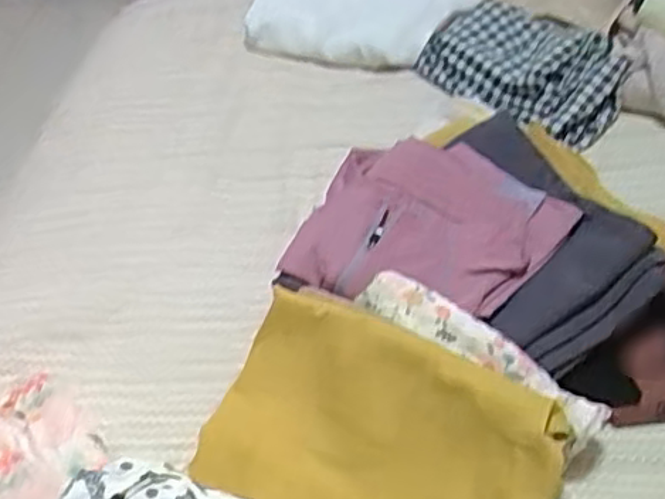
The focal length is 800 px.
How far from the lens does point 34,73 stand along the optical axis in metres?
1.83

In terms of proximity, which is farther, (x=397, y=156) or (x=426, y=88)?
(x=426, y=88)

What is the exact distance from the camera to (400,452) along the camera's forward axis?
1.833 feet

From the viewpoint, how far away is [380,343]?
584mm

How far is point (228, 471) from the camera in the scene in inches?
24.42

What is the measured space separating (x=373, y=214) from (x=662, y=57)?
0.40m

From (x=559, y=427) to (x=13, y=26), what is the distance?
1902 mm

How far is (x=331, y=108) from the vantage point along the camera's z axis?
950 mm

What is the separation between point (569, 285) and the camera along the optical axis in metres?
0.64

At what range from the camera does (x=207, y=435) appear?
0.63 m

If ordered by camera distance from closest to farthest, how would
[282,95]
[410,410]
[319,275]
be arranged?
1. [410,410]
2. [319,275]
3. [282,95]

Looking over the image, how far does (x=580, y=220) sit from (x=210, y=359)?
1.132ft

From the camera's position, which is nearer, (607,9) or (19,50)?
(607,9)

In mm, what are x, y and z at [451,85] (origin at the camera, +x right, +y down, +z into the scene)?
(142, -195, 948)

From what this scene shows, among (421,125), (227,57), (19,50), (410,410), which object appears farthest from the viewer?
(19,50)

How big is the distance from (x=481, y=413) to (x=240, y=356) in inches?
10.31

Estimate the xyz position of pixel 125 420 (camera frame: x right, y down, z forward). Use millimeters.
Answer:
(-176, 145, 679)

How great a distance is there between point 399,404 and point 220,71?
2.232 feet

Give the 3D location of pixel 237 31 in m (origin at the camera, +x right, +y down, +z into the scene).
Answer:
(-0.138, -0.317, 1.162)

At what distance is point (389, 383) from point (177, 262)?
31.7 centimetres

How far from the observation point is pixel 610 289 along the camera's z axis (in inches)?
25.06

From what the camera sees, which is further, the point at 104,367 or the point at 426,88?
the point at 426,88

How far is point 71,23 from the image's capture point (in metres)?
2.02
